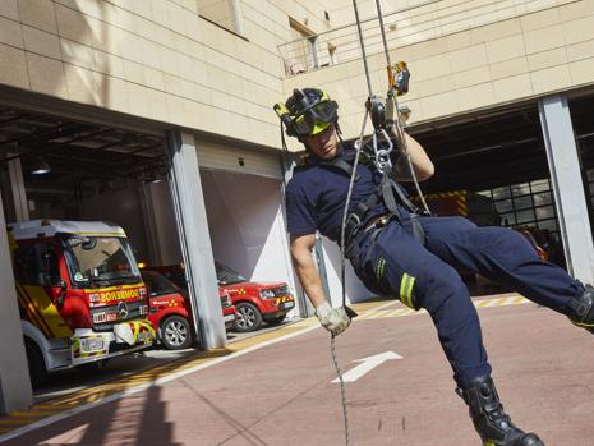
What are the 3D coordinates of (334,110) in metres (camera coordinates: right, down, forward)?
(0.22, -0.67, 4.23)

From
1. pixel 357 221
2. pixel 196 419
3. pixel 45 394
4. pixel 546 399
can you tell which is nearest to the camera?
pixel 357 221

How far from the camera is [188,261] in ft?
49.9

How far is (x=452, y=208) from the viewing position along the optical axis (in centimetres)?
2242

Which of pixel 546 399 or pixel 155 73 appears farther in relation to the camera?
pixel 155 73

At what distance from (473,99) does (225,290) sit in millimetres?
7749

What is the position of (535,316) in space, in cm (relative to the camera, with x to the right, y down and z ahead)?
(427, 167, 1266)

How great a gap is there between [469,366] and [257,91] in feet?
51.5

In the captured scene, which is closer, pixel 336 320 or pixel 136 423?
pixel 336 320

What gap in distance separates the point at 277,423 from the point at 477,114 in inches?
530

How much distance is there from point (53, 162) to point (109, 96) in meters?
7.09

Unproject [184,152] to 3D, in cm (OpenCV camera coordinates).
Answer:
(-240, -150, 1533)

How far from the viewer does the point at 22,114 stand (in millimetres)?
13709

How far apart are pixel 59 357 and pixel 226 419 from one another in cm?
576

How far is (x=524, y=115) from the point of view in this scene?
65.6 feet

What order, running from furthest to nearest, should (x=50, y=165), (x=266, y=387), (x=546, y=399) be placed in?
(x=50, y=165) > (x=266, y=387) > (x=546, y=399)

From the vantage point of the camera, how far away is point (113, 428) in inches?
305

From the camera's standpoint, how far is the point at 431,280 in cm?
345

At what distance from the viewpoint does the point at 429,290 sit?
347cm

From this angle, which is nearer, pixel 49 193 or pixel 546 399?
pixel 546 399

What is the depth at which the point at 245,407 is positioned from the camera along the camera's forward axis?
7867 millimetres

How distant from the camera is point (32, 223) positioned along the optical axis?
1292cm

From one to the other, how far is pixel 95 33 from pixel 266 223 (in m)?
9.33
